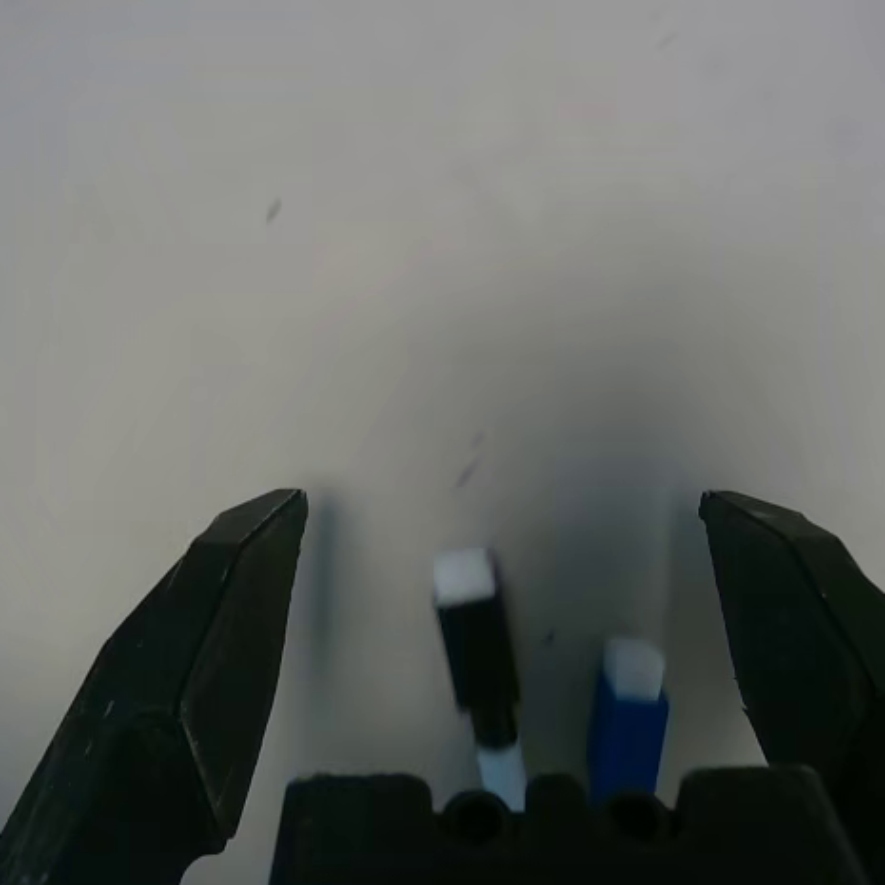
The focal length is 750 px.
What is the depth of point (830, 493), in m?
0.144
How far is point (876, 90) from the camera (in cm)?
12.8
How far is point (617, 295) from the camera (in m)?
0.135
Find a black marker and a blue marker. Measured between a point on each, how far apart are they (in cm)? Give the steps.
Black marker: pixel (482, 667), depth ~ 14.9 cm
Blue marker: pixel (629, 716), depth ~ 14.3 cm
Difference across the image ~ 2.9 cm
Depth difference = 14.9 - 14.3 = 0.6 cm
Straight-line distance = sqrt(difference across the image**2 + depth difference**2) = sqrt(2.9**2 + 0.6**2) = 3.0 cm
